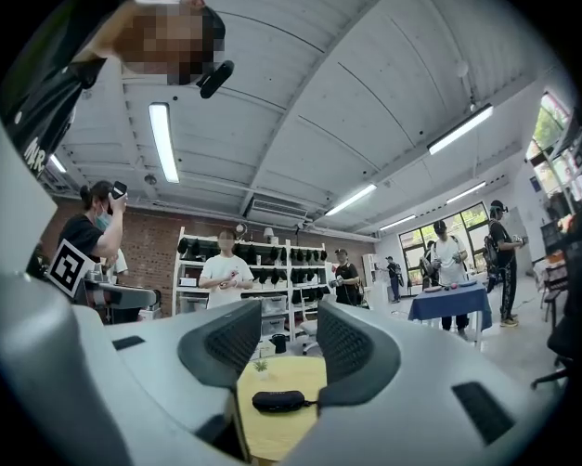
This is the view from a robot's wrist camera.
in the picture how much farther away pixel x=221, y=218 is than pixel x=271, y=170
A: 0.72m
B: 3.41m
C: 1.57m
D: 7.44m
-> A
Need to know the nearer one: pixel x=248, y=200 or pixel x=420, y=240.
A: pixel x=248, y=200
B: pixel x=420, y=240
-> A
Using depth, how far is pixel x=344, y=115 from pixel x=248, y=200?
A: 1.12m
B: 2.21m
-> B
What's the z-distance of pixel x=165, y=276 from the camera?
A: 3.83m
B: 2.11m
-> B
How do pixel x=311, y=198 and pixel x=344, y=115 compare, which is closer to the camera?
A: pixel x=311, y=198
B: pixel x=344, y=115
-> B
How far is it from pixel x=271, y=170 over to pixel x=221, y=218?
A: 1.63m
B: 1.04m
-> A
